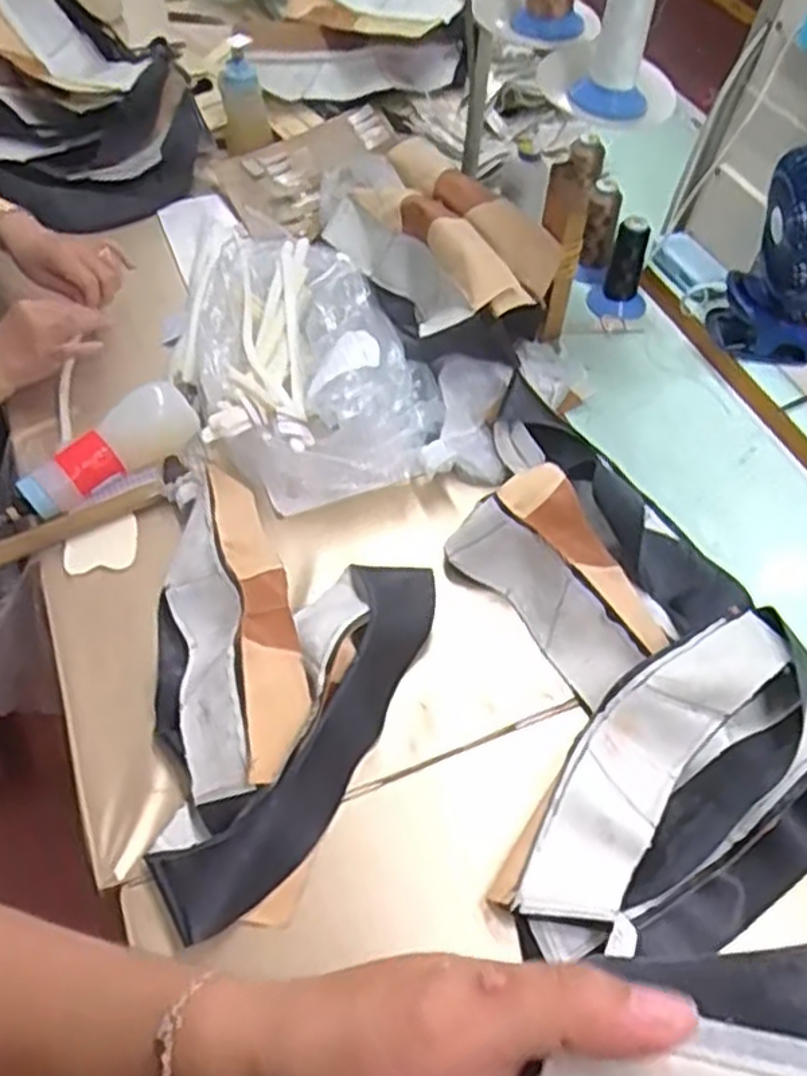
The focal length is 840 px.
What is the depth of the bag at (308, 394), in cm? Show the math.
Opposite edges: (223, 242), (390, 486)
Real span ≈ 31.4 cm
Span in pixels = √((390 − 223)² + (486 − 242)²) = 296 px
Distance from the camera = focal length × real span / span in pixels = 840 × 31.4 / 296 = 89.1 cm
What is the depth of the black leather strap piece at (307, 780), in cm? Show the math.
Opposite edges: (429, 569), (177, 931)
Real span ≈ 35.6 cm
Span in pixels = √((429 − 177)² + (931 − 569)²) = 441 px
Distance from the camera = focal length × real span / span in pixels = 840 × 35.6 / 441 = 67.8 cm
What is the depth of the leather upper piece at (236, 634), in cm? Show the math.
Opposite edges: (205, 466), (266, 785)
Real span ≈ 27.6 cm
Span in pixels = √((266 − 205)² + (785 − 466)²) = 325 px
Distance from the camera = focal length × real span / span in pixels = 840 × 27.6 / 325 = 71.3 cm
